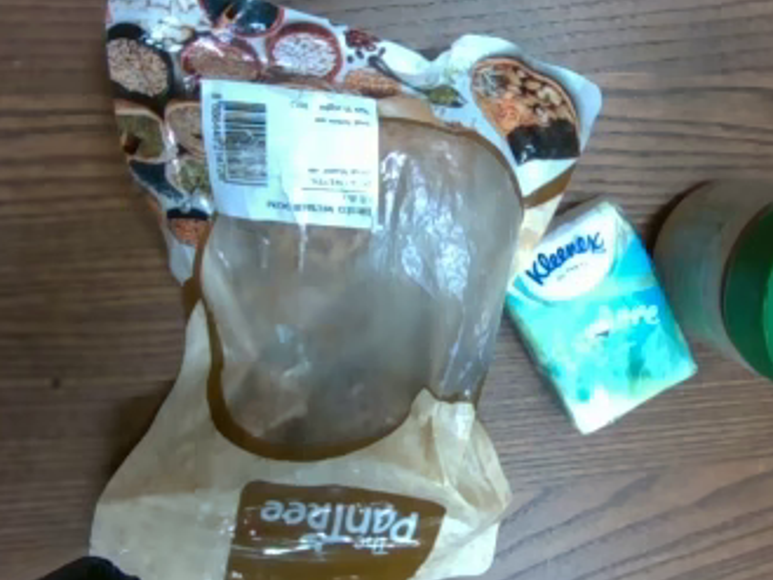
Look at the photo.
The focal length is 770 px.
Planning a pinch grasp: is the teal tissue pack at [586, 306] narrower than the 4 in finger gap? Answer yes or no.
yes
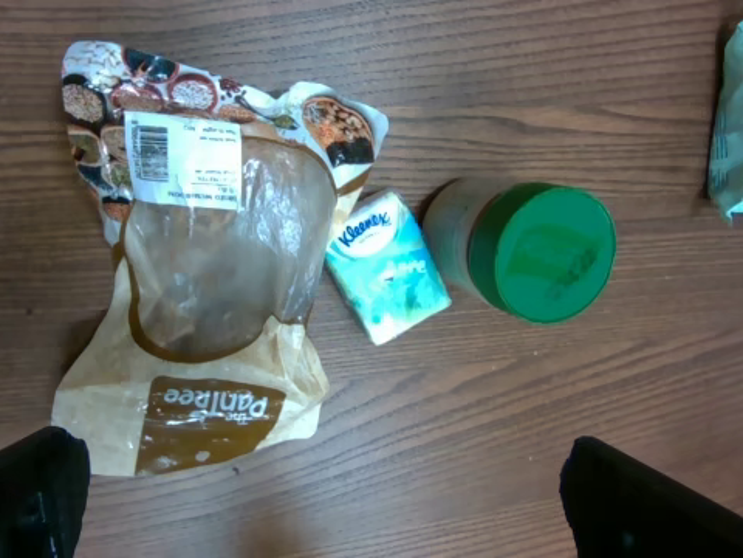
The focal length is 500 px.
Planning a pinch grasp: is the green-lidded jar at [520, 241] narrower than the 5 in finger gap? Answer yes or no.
yes
